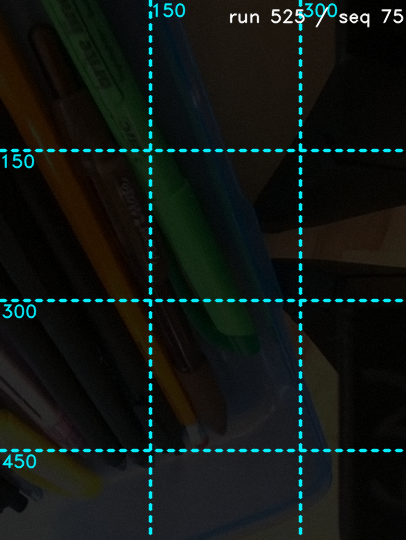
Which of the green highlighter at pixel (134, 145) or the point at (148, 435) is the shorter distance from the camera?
The green highlighter at pixel (134, 145)
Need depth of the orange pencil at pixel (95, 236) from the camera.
8.6 cm
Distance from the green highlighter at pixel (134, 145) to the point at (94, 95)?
1.2 cm
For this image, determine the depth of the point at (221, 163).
9.3 cm
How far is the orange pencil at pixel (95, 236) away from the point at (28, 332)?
3.1 cm
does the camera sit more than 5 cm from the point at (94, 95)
Yes
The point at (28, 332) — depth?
9.2 cm
